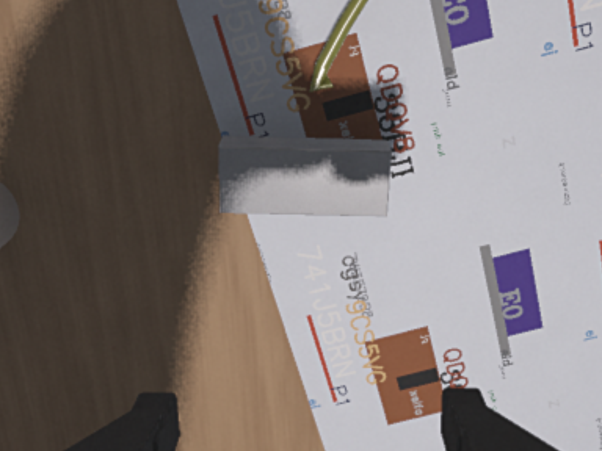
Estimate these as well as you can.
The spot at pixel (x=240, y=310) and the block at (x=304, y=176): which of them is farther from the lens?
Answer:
spot at pixel (x=240, y=310)
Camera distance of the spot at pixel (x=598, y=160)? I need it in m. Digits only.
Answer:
0.340
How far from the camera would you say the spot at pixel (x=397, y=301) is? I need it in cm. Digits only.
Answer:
36.6
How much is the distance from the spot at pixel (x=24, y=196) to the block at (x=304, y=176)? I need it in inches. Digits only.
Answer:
5.5
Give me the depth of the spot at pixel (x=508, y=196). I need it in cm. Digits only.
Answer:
34.6
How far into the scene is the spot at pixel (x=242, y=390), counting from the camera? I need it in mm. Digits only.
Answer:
387
